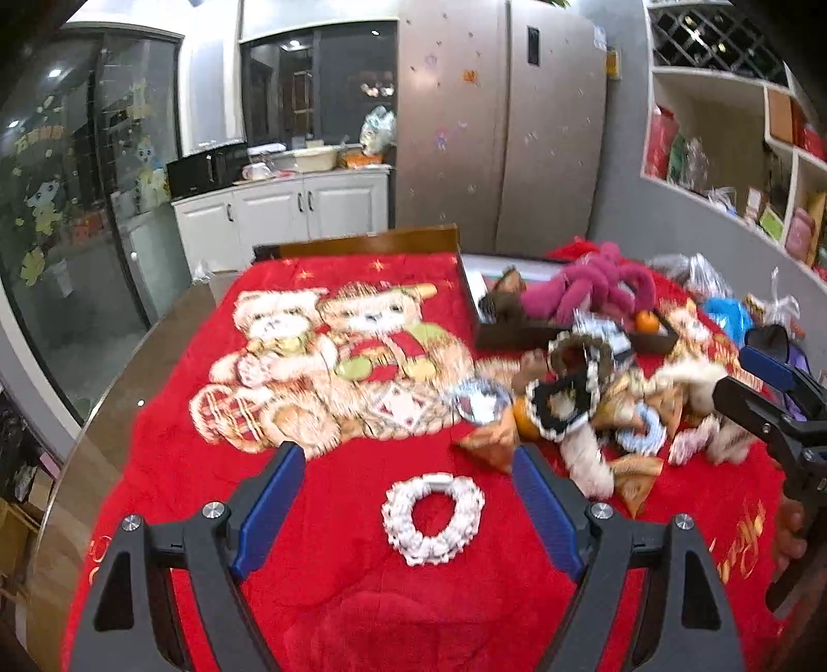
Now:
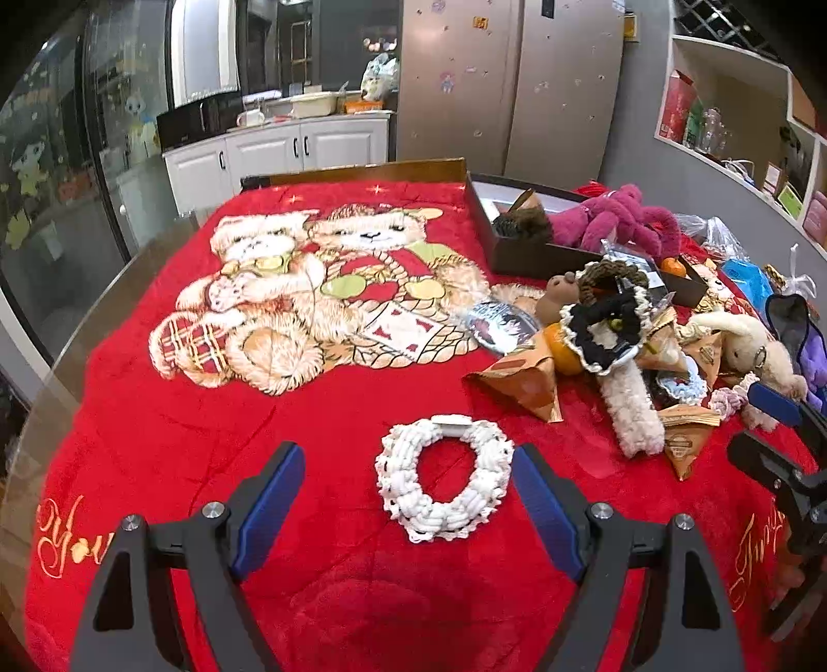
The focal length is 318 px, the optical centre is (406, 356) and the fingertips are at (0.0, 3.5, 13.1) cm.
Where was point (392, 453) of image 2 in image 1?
[394, 503]
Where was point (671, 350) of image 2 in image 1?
[626, 410]
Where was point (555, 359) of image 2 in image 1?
[519, 430]
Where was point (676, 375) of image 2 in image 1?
[633, 428]
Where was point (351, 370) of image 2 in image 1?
[363, 441]
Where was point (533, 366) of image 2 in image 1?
[496, 441]
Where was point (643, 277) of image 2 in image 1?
[607, 345]
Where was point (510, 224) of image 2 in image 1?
[492, 307]
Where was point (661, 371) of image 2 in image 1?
[619, 427]
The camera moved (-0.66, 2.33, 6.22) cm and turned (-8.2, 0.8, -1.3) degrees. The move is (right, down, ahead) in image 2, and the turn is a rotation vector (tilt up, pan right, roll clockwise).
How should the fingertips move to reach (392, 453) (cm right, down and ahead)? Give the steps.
Match in image 1: (394, 503)
Lens distortion: small
With the camera's turn undone = (394, 503) rotated by (8.2, -0.8, 1.3) degrees = (388, 451)
Parallax in x = 388 - 392 = -4 px, too small to triangulate
Depth by eye ≈ 14.4 cm
Right of the camera ≈ -0.6 cm
Down from the camera ≈ 4.6 cm
From the fingertips = (right, down, depth) - fingertips = (-0.6, 4.6, 14.4) - (0.0, 3.5, 13.1) = (-0.6, 1.1, 1.3) cm
Would closing now pinch that exact spot? maybe
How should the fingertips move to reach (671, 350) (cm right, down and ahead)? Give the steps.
Match in image 1: (626, 410)
Lens distortion: too large to triangulate
Depth by eye ≈ 17.4 cm
Right of the camera ≈ 19.6 cm
Down from the camera ≈ -0.5 cm
From the fingertips = (right, down, depth) - fingertips = (19.6, -0.5, 17.4) - (0.0, 3.5, 13.1) = (19.6, -4.0, 4.3) cm
Would closing now pinch that exact spot? no
